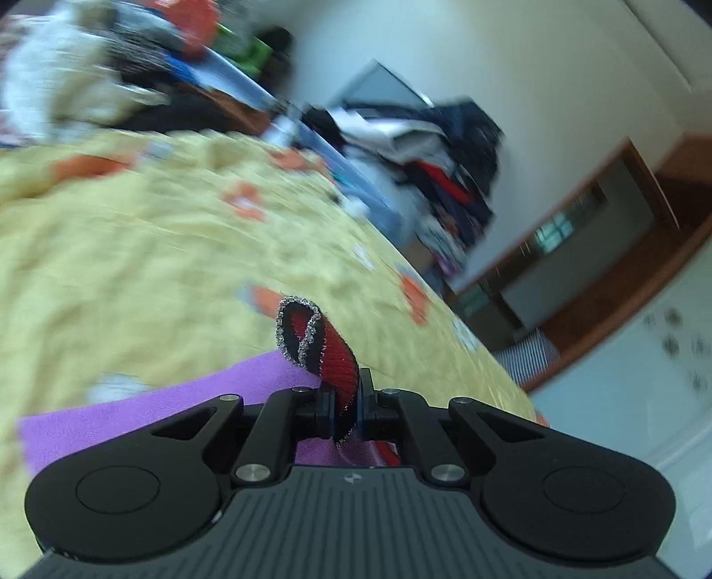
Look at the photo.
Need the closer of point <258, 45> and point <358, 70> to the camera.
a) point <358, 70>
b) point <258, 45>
b
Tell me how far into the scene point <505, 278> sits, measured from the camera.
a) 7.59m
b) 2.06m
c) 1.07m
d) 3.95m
d
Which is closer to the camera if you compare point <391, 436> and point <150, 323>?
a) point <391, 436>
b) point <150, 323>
a
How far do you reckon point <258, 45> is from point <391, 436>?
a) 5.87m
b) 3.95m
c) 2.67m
c
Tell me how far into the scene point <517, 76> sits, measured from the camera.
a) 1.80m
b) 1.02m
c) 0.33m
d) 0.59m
a
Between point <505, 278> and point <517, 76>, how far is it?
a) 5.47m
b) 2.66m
b
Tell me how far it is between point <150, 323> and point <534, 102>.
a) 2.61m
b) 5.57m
a
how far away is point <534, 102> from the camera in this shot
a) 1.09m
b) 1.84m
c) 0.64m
b
